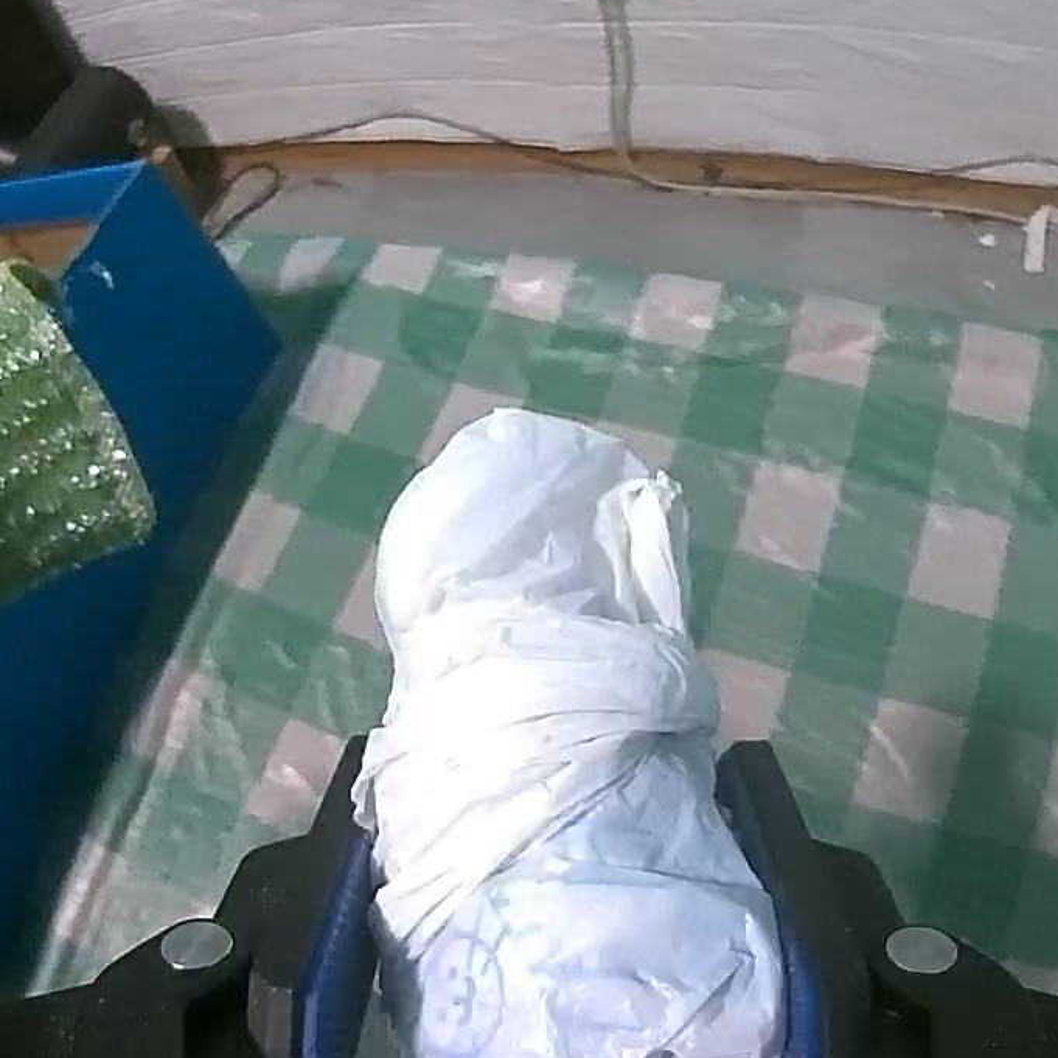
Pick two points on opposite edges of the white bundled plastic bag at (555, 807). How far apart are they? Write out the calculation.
Real size ≈ 3.5 cm
Endpoints: (371, 828), (712, 790)
Size in pixels = √((712 − 371)² + (828 − 790)²) = 343 px
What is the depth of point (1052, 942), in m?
0.23
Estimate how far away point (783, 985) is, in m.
0.08
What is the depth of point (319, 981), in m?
0.07
